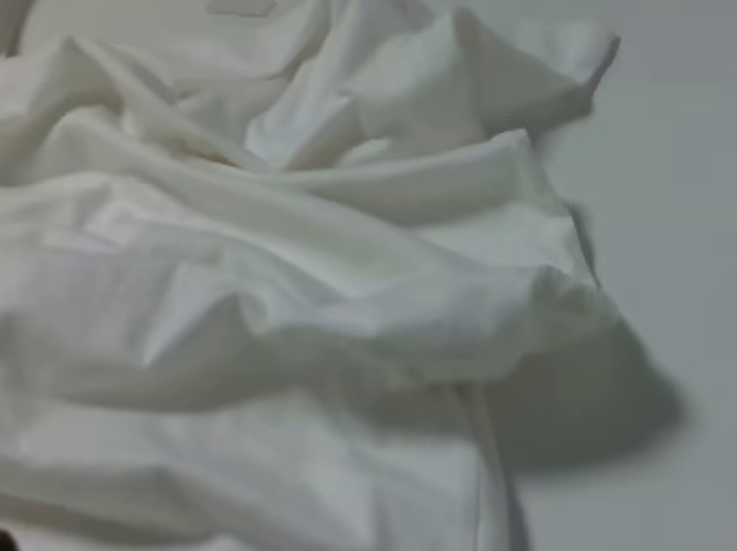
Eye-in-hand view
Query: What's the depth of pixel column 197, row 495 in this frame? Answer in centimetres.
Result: 41.8 cm or so.
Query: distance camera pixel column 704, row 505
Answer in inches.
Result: The depth is 16.0 in.
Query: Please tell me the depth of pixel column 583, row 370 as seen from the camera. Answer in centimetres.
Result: Roughly 44.9 cm from the viewpoint.
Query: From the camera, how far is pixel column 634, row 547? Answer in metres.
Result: Roughly 0.399 m.
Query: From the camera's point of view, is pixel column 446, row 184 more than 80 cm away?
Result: Nope.
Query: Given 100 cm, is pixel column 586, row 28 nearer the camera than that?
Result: Yep.
